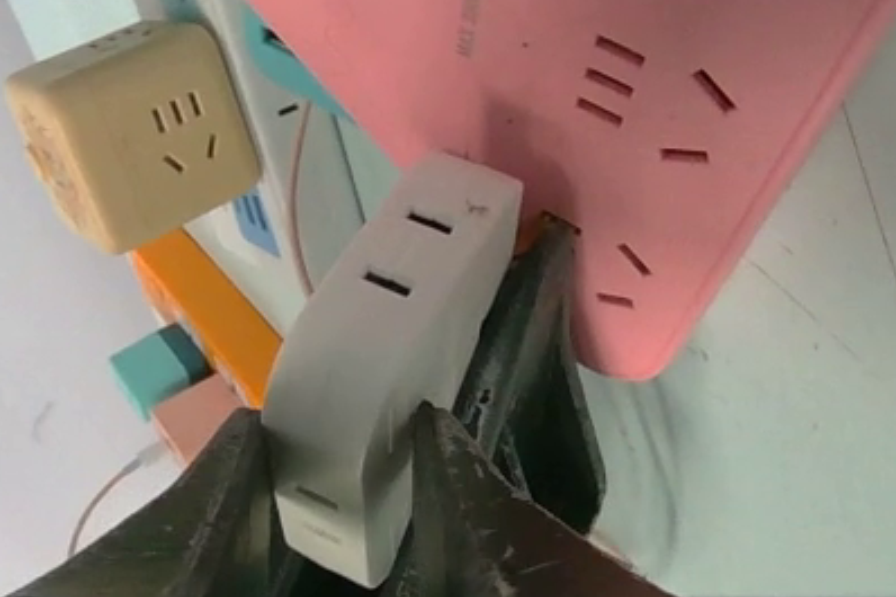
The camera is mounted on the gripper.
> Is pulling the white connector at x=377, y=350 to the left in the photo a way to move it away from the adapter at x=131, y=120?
no
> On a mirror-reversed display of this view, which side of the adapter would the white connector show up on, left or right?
left
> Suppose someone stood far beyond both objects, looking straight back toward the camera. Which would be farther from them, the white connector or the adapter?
the white connector
